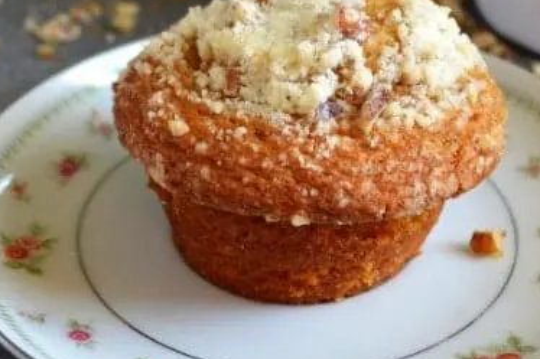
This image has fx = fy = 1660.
[request] Please report the distance between the lens and the golden brown muffin top @ (316,49). Use centimetres.
[reply] 33.8
[request] What's the camera depth reading for the spot at pixel (234,13), in centimetres?
[reply] 35.1
[request] The spot at pixel (107,328) and the spot at pixel (126,2): how much farther off is the second one, in centimetres?
[reply] 14.2
[request] depth of the muffin base @ (293,251)
Use centimetres.
[reply] 33.9
[request] Checking: how far is the golden brown muffin top @ (316,49) from the spot at pixel (126,2), in centimetres?
[reply] 15.1
[request] How far back from the lens is the spot at pixel (88,133), in centimetres?
[reply] 39.7
[request] In the actual world, the muffin base @ (293,251) is how far from the spot at pixel (107,328), in centimetres?
[reply] 4.1
